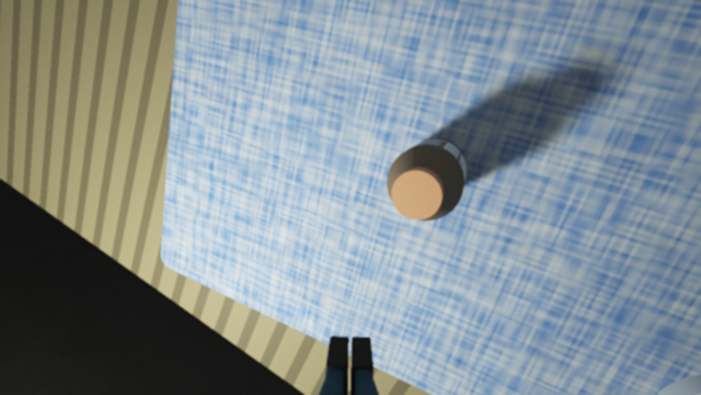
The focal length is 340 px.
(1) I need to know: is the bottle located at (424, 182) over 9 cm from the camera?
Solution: Yes
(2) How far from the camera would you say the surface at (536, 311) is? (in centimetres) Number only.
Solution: 30.5
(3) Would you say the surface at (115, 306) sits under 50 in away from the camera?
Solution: Yes
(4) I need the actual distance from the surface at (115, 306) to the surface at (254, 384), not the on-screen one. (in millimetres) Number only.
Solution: 295
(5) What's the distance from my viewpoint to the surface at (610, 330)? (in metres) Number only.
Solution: 0.288
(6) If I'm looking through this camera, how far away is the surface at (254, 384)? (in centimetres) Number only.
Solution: 60.8
